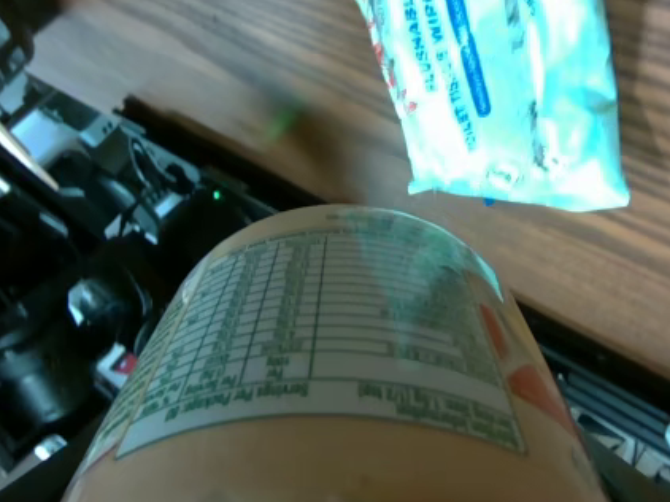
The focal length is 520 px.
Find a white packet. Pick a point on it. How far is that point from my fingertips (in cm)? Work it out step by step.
Where the fingertips would meet: pixel (337, 425), depth ≈ 9.5 cm
White packet: pixel (486, 18), depth ≈ 14.4 cm
Forward = object depth − fingertip depth = 14.4 − 9.5 = 4.9 cm
Right of the fingertips ≈ 4.2 cm
Down from the fingertips ≈ -9.6 cm
Distance = √(forward² + right² + down²) = √(4.9² + 4.2² + (-9.6)²) = 11.6 cm
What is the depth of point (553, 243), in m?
0.255
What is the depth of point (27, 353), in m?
0.257
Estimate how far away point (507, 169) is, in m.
0.181
